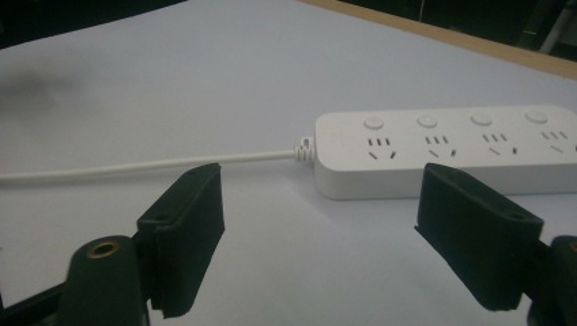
When the power strip at column 451, row 151 and the surface at column 147, row 88 are compared by camera distance, the farther is the surface at column 147, row 88.
The camera's distance to the surface at column 166, row 61 comes out to 39.2 cm.
The power strip at column 451, row 151 and the surface at column 384, row 238 sit about 7.7 cm from each other.
The distance from the camera to the surface at column 384, row 238 is 19.4 cm.
The image puts the surface at column 400, row 140 at a depth of 21.5 cm.
The camera's distance to the surface at column 467, row 91 comes out to 31.2 cm.
Measured from the camera, the surface at column 534, row 192 is 21.0 cm away.
